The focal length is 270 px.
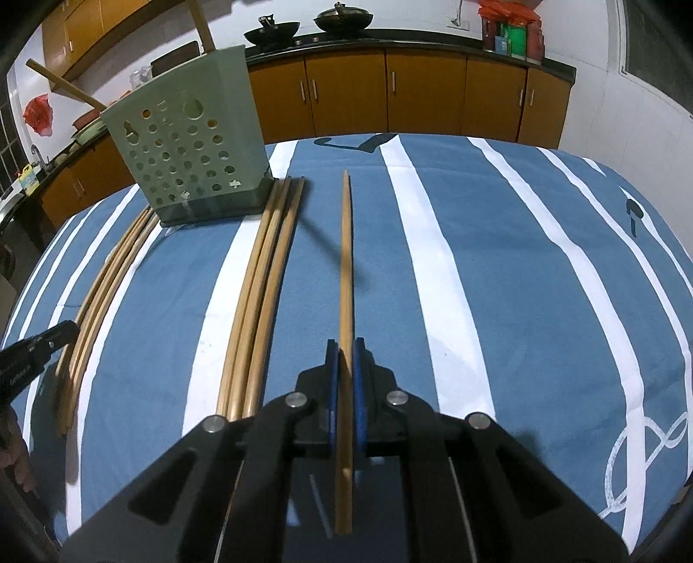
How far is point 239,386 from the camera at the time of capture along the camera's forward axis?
12.2 centimetres

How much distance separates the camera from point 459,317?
13.9 cm

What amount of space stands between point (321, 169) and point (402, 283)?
0.548ft

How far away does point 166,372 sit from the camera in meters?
0.130

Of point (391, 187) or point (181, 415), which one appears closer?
point (181, 415)

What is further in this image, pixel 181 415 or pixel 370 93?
pixel 370 93

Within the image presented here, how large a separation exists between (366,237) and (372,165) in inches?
4.58

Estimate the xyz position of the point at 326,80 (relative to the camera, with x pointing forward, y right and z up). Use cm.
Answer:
(100.7, -9.0, 96.6)

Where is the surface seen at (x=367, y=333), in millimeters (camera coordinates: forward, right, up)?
(139, 12, -27)

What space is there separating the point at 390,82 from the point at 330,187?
1202 mm

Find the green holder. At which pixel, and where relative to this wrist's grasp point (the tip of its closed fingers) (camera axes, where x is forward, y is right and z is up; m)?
(190, 143), offset (0.032, -0.122, 0.145)

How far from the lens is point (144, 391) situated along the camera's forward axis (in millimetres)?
121

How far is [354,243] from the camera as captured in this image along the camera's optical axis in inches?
7.23

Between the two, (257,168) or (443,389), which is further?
(257,168)

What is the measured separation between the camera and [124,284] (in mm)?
183

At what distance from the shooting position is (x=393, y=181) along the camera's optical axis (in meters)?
0.234

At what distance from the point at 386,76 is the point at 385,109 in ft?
0.613

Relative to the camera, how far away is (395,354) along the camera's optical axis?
0.130 metres
